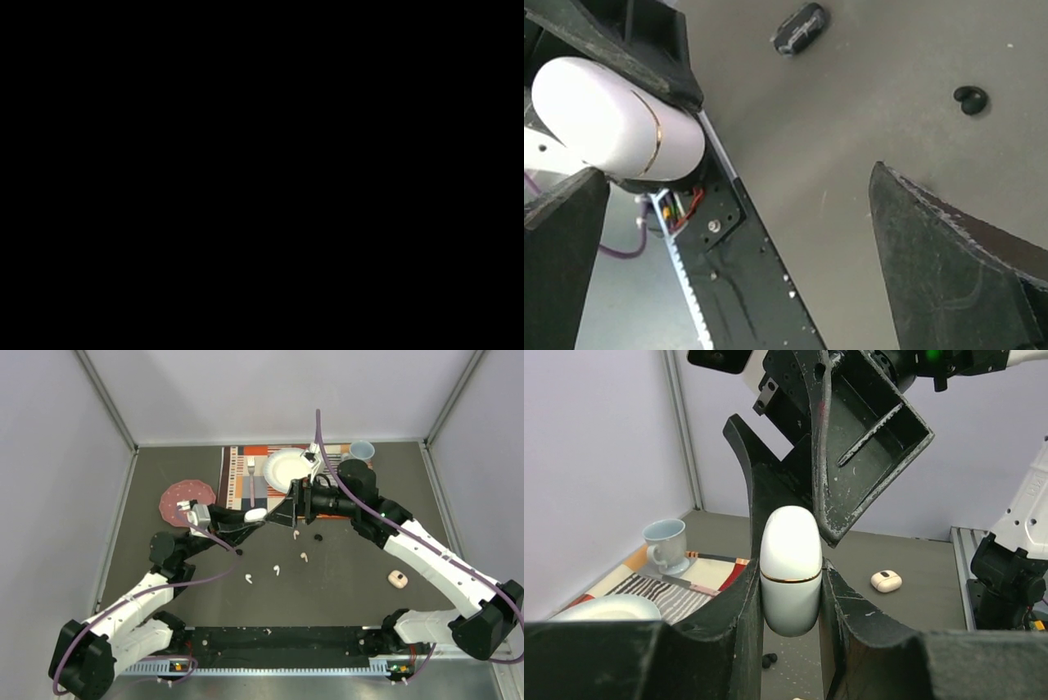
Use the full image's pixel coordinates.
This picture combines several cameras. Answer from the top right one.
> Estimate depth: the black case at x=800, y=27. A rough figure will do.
539 mm
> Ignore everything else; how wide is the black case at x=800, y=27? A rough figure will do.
37 mm
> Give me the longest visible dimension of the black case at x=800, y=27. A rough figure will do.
67 mm
